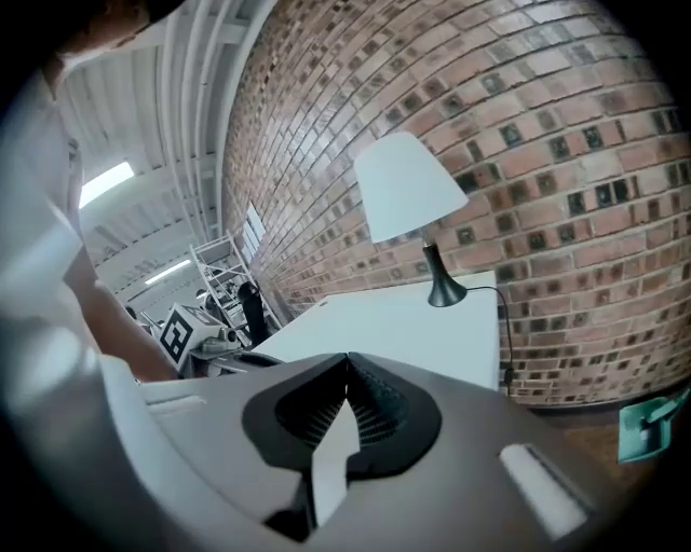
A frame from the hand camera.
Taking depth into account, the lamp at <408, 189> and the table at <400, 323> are 11 in apart.
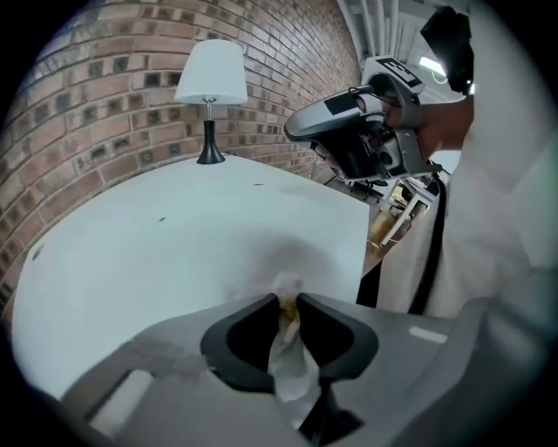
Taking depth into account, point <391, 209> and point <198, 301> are 133 in apart.
